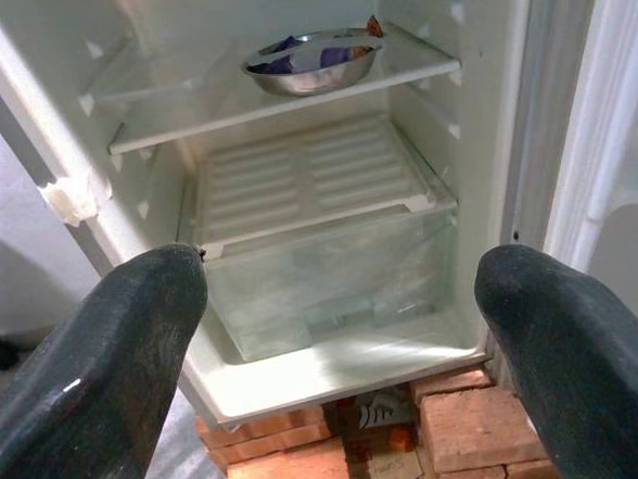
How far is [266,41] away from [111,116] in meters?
0.294

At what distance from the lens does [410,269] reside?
0.654m

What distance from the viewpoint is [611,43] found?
0.866ft

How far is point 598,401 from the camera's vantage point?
65 mm

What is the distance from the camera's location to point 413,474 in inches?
30.01

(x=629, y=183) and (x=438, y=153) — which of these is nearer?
(x=629, y=183)

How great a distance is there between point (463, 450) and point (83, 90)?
0.655 m

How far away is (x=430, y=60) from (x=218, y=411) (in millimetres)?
550

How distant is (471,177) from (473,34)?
0.523 feet

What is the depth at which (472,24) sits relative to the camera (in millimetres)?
427

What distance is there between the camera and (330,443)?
2.539 feet

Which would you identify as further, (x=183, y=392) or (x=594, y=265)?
(x=183, y=392)

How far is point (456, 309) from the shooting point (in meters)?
0.701

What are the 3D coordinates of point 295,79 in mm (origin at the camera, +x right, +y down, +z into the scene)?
(-24, -163, 449)

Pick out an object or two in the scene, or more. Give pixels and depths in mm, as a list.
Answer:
- steel bowl (310, 59): 465 mm

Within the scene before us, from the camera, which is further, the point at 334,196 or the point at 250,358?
the point at 250,358

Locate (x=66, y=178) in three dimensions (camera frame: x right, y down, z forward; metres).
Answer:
(-0.218, -0.052, 0.375)

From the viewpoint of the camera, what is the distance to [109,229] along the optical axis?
41.8cm
